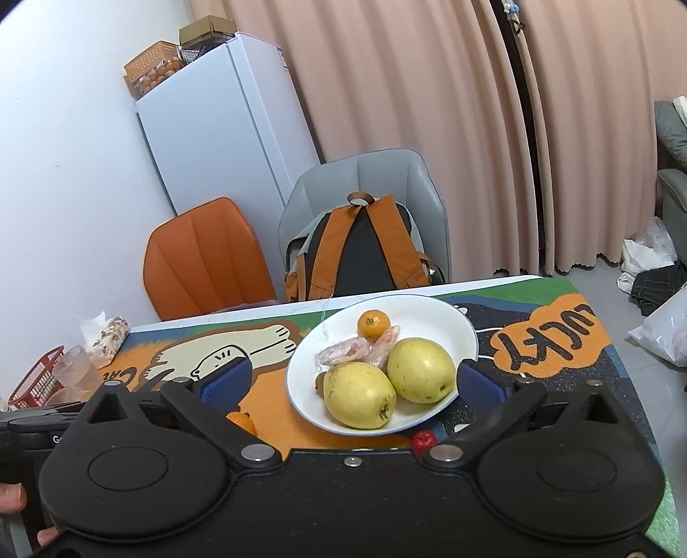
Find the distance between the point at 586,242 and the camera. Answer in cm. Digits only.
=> 136.0
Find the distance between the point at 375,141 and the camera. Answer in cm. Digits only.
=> 136.2
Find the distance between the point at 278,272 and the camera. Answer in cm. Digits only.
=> 116.7
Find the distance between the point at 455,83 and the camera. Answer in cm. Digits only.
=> 113.2
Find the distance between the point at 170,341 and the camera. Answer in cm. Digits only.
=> 56.3
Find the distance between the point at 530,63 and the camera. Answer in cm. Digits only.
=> 97.5
